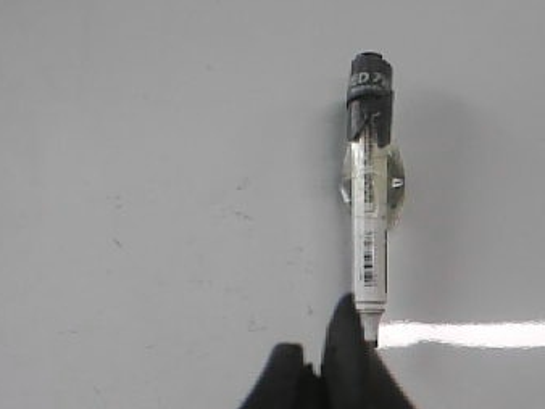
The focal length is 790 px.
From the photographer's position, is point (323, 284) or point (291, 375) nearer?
point (291, 375)

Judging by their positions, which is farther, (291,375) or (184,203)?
(184,203)

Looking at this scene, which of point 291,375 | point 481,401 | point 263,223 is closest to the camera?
point 291,375

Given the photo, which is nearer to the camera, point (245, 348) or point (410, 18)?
point (245, 348)

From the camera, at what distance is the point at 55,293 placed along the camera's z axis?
1.185 feet

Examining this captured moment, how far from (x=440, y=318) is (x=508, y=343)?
32 mm

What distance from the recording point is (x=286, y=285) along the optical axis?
0.357 meters

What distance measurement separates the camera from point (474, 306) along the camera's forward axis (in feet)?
1.144

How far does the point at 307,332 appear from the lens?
13.84 inches

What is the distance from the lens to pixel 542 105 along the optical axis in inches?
14.54

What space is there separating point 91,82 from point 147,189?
59mm

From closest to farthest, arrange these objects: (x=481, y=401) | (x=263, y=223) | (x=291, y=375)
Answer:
(x=291, y=375) → (x=481, y=401) → (x=263, y=223)

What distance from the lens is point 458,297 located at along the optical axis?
35.0 centimetres

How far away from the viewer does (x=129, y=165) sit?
0.374 meters

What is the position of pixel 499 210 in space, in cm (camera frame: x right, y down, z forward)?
(10.4, 0.3, 35.9)

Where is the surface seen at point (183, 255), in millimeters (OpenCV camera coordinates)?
(-40, 23, 363)

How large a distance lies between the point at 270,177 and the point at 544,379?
0.152 metres

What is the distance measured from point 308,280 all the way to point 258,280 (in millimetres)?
23

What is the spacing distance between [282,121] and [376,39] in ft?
0.200

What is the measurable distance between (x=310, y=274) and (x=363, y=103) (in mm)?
80

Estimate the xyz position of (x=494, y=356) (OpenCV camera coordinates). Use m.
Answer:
(0.097, 0.067, 0.343)

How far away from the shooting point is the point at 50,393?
35.0 cm

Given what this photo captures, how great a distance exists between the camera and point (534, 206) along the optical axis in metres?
0.358
